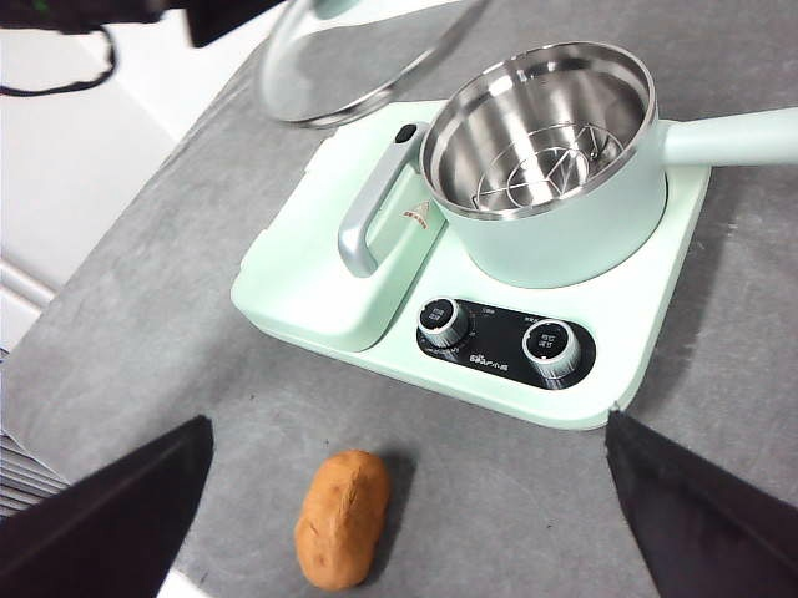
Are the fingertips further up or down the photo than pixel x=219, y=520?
Up
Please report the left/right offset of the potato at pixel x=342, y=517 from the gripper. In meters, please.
Left 0.045 meters
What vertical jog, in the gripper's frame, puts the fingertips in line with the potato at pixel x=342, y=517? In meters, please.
Down 0.204 meters
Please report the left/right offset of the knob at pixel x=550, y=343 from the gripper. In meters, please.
Right 0.089 meters
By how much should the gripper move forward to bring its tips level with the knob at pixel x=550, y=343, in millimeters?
217 millimeters
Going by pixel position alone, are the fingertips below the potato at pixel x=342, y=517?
No
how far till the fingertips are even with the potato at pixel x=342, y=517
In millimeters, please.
196 millimeters
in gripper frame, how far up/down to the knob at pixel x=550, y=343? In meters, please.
Down 0.084 meters
